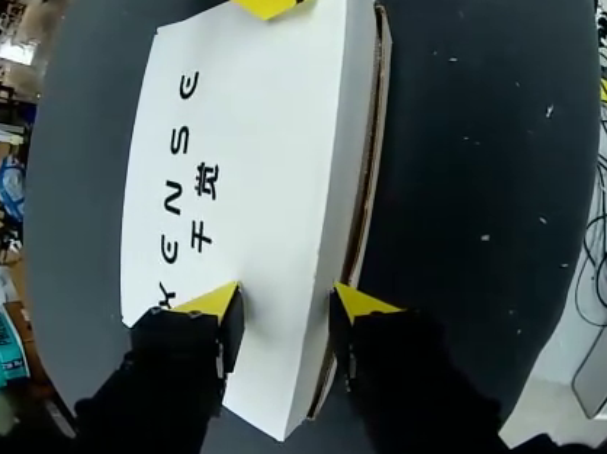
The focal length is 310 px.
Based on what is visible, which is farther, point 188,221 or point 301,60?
point 188,221

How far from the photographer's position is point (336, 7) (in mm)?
83

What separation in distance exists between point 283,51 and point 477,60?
0.320ft

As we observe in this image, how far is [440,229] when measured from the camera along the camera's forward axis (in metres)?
0.13

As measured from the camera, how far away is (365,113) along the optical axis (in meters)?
0.10

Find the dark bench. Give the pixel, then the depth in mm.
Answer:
[475,125], 122 mm

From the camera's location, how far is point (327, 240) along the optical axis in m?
0.10

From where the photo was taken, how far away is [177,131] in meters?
0.13

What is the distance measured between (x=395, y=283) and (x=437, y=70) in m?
0.11

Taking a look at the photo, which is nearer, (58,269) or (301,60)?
(301,60)

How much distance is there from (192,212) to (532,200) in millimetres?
154

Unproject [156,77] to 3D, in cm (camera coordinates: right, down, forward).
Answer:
(-8.1, -7.9, 13.8)

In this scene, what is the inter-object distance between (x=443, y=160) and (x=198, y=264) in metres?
0.12

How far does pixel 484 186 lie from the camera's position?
0.12 meters

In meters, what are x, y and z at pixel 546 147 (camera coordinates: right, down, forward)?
(0.116, -0.031, 0.108)

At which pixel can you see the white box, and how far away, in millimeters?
(244,125), 106 millimeters

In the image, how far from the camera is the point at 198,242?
12.3 cm

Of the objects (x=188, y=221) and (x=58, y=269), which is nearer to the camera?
(x=188, y=221)

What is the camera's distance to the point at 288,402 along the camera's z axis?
0.11m
